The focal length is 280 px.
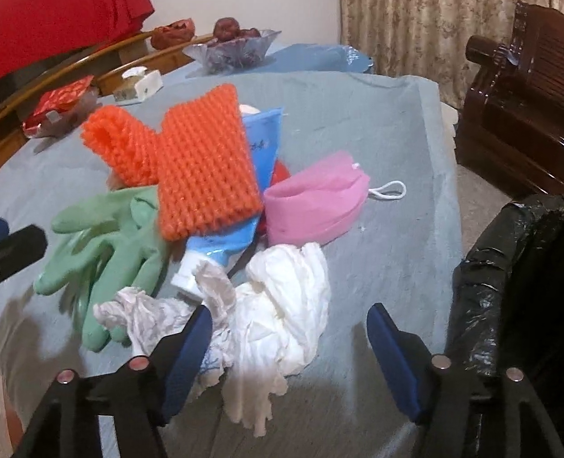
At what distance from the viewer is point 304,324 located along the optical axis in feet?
0.386

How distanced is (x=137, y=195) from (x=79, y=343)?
11.7cm

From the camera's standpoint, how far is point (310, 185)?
160 mm

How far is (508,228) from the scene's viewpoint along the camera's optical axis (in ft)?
0.432

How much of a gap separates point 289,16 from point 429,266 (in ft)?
7.540

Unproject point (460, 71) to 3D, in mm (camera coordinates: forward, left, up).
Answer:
(1413, -1260, 1135)

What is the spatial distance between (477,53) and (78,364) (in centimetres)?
136.2

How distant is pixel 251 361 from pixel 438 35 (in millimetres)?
2241

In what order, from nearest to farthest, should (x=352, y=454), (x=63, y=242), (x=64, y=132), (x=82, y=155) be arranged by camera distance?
(x=352, y=454) < (x=63, y=242) < (x=82, y=155) < (x=64, y=132)

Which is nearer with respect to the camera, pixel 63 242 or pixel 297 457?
pixel 297 457

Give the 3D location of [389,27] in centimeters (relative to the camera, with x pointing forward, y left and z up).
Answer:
(162.6, -83.7, 161.1)

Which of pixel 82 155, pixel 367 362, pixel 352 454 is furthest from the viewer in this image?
pixel 82 155

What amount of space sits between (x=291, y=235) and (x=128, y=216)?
0.393 feet

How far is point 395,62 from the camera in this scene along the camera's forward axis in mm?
1788

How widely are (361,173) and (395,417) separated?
154 millimetres

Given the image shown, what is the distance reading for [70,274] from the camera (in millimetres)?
137

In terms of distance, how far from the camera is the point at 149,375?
0.219 ft

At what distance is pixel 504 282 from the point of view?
10.9cm

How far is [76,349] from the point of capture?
134 mm

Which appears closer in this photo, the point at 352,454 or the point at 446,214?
the point at 352,454

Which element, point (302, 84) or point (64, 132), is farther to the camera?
point (64, 132)

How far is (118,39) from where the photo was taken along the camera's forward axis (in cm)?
87.7

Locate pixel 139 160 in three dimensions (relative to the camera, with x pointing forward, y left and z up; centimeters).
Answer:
(18.9, 11.1, 5.4)
